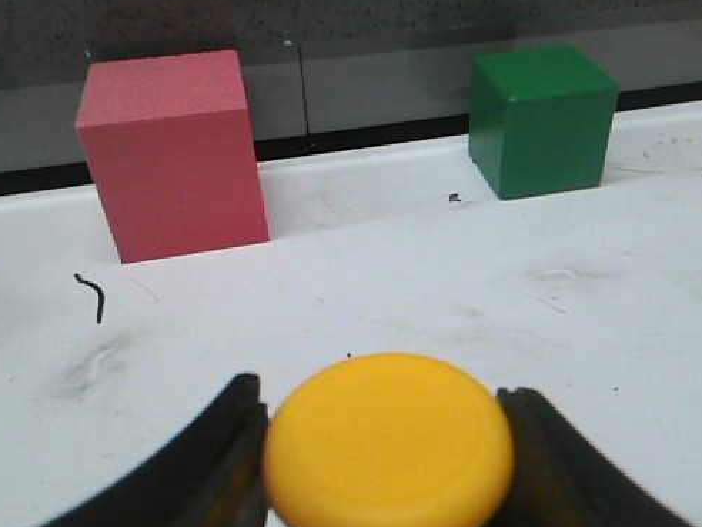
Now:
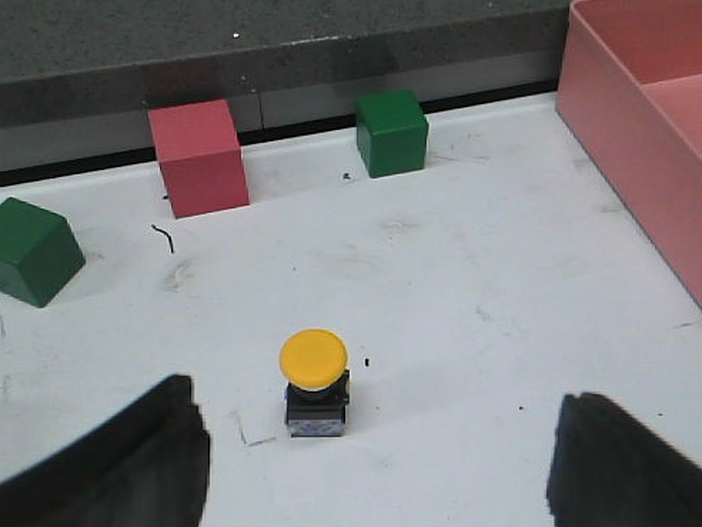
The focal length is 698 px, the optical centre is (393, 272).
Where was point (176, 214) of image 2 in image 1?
[124, 255]
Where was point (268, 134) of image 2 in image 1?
[317, 144]
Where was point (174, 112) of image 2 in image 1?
[137, 63]
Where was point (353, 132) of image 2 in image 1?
[463, 139]
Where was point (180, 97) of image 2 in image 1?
[155, 50]
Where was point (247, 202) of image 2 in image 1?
[266, 236]
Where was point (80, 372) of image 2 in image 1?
out of view
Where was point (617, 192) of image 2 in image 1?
out of view
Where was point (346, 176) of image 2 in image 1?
[453, 198]
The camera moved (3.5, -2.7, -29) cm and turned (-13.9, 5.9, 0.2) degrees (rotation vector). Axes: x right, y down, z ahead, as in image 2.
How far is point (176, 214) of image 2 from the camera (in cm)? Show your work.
In image 1: (124, 255)
Lens distortion: small
Without the rotation = (124, 255) rotated by (13.9, -5.9, -0.2) degrees = (25, 77)
Disparity in x = 25 − 176 = -151 px
Pixels from centre = 25 − 393 = -368 px
Depth = (focal length × move right − pixels from centre × move ahead) ÷ disparity = (698 × 3.5 − (-368) × (-29)) ÷ (-151) = (2443 − 10672) ÷ (-151) = -8229 ÷ (-151) = 54.5 cm
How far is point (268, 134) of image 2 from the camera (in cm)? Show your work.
In image 1: (317, 144)
Lens distortion: small
Without the rotation = (317, 144) rotated by (13.9, -5.9, -0.2) degrees = (233, -47)
Disparity in y = -47 − 134 = -181 px
Pixels from centre = -47 − 272 = -319 px
Depth = (focal length × move down − pixels from centre × move ahead) ÷ disparity = (698 × (-2.7) − (-319) × (-29)) ÷ (-181) = (-1884.6 − 9251) ÷ (-181) = -11135.6 ÷ (-181) = 61.5 cm
